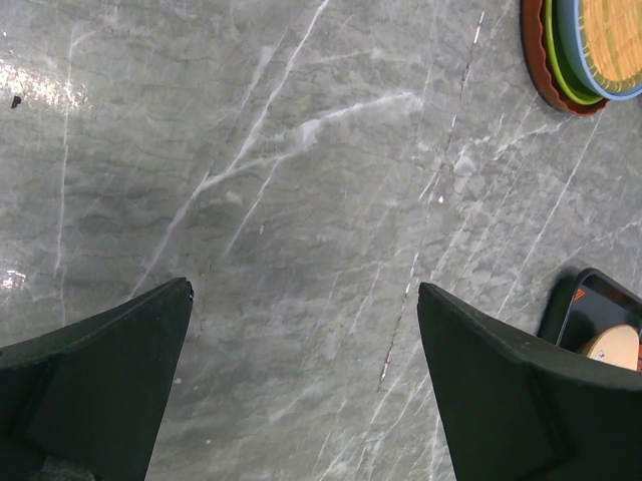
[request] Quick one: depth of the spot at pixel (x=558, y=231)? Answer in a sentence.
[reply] From where the picture was taken, the spot at pixel (x=558, y=231) is about 39.3 centimetres away.
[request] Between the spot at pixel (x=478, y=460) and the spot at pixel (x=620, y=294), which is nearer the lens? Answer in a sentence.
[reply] In the comparison between the spot at pixel (x=620, y=294) and the spot at pixel (x=478, y=460), the closer to the camera is the spot at pixel (x=478, y=460).
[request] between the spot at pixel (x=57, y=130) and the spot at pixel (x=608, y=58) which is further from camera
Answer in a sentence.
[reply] For the spot at pixel (x=57, y=130) versus the spot at pixel (x=608, y=58), the deeper object is the spot at pixel (x=608, y=58).
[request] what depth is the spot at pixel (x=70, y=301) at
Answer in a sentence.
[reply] The image puts the spot at pixel (x=70, y=301) at a depth of 16.9 centimetres.
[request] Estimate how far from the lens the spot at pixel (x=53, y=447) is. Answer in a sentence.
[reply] In camera coordinates, the spot at pixel (x=53, y=447) has a depth of 7.3 centimetres.
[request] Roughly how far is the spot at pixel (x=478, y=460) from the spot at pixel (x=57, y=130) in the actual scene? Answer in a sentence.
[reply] The spot at pixel (x=478, y=460) and the spot at pixel (x=57, y=130) are 18.3 centimetres apart.
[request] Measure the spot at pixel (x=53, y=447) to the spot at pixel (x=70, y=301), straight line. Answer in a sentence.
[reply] A string stretched from the spot at pixel (x=53, y=447) to the spot at pixel (x=70, y=301) would measure 11.2 centimetres.
